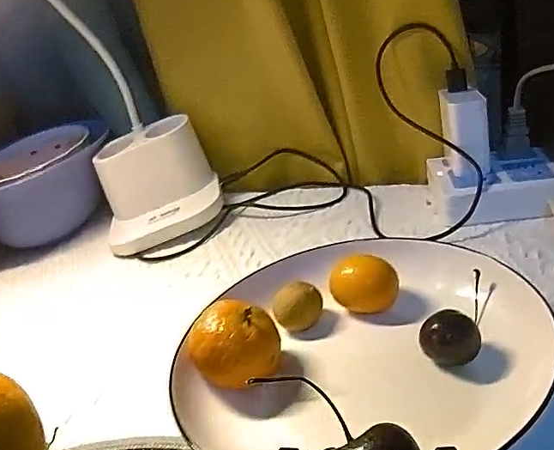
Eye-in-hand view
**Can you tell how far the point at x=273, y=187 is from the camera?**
0.483m.

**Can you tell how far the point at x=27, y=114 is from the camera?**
0.550m.

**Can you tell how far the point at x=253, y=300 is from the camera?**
0.292m.

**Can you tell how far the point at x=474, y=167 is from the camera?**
0.358m.

